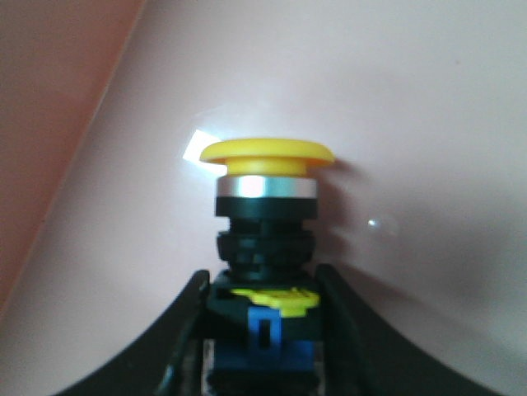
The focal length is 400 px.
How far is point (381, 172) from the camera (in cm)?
13.1
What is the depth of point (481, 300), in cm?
12.5
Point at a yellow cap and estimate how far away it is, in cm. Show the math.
Location: (266, 157)
Edge pixels: (201, 155), (333, 158)
Apparent size = √((333 - 201)² + (158 - 155)²) = 132 px
True size ≈ 3.6 cm
Distance from the camera = focal length · true size / apparent size = 400 · 3.6 / 132 = 10.9 cm
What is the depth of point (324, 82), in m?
0.134
